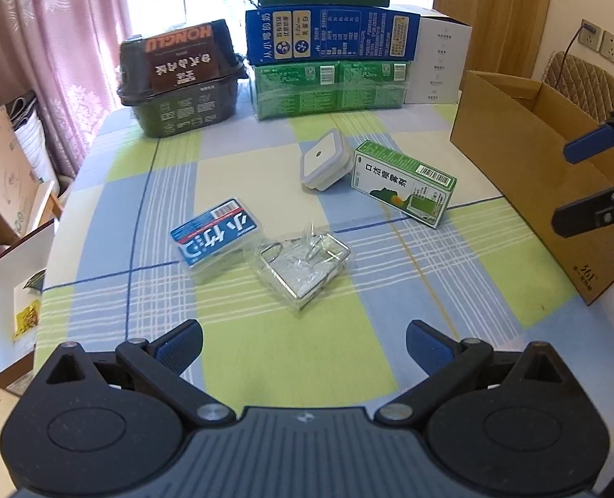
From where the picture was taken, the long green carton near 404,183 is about 33 cm away.
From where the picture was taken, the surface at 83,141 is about 121 cm away.
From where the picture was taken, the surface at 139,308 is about 27 cm away.
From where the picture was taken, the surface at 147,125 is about 44 cm away.
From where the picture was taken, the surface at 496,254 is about 32 cm away.
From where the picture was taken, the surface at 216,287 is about 29 cm away.
